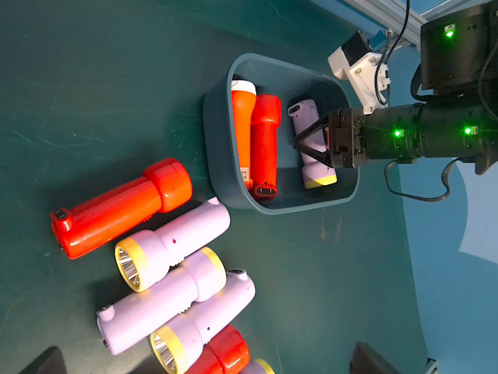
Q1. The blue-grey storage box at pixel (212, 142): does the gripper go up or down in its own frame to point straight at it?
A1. down

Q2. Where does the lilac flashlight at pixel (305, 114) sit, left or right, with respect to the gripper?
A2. right

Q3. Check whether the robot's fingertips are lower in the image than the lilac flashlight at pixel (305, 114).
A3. yes

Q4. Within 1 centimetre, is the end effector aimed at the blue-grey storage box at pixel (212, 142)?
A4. no

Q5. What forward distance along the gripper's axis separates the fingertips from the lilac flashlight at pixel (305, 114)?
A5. around 35.4 centimetres

